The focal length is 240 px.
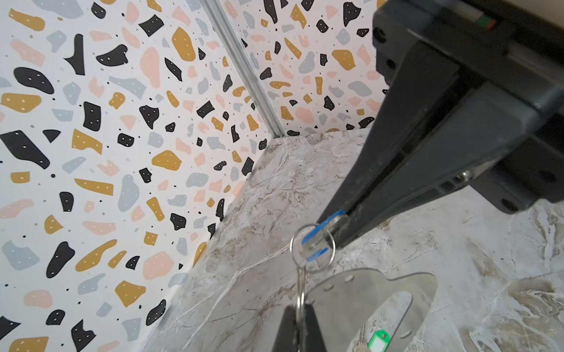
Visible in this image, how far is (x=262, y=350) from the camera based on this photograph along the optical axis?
0.366 m

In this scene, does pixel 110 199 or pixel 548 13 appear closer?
pixel 548 13

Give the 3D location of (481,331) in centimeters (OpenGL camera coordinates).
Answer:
(23.5, -17.0, -26.7)

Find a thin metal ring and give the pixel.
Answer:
[291, 247]

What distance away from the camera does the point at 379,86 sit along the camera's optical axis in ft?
1.981

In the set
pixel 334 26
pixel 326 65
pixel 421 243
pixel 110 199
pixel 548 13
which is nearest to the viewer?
pixel 548 13

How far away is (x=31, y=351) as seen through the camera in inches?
14.52

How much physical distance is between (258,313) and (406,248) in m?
0.262

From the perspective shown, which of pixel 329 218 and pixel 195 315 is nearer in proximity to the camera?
pixel 329 218

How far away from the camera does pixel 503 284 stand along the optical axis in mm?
286

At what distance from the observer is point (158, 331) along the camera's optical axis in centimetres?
48.4

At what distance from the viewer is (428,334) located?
0.287m

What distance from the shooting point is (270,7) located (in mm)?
592

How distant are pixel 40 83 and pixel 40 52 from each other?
4.5 centimetres

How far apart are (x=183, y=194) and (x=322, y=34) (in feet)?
1.571

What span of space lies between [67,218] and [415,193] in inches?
20.18

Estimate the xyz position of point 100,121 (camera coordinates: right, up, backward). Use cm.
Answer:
(-31.8, 8.9, -45.1)

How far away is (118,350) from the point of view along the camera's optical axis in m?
0.458

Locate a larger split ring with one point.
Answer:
[312,251]
